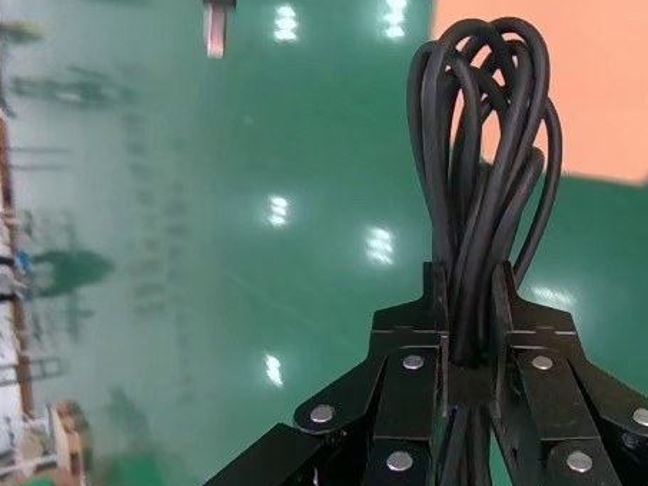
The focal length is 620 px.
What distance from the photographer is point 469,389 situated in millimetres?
152

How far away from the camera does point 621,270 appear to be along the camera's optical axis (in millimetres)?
416

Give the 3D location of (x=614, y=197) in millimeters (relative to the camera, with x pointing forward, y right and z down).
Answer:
(417, 206, -33)

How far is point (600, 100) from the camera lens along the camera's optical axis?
413 mm

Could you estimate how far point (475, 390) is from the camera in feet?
0.498

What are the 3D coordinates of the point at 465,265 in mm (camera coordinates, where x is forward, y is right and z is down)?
(151, 35, 5)

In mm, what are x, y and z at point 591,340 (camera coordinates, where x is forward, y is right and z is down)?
(443, 202, 74)

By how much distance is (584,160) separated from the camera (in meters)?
0.430

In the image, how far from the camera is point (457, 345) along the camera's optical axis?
0.153 m

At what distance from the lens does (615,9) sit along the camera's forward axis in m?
0.395

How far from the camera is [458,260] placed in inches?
6.03

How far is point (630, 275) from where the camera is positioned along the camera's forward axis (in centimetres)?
41.0
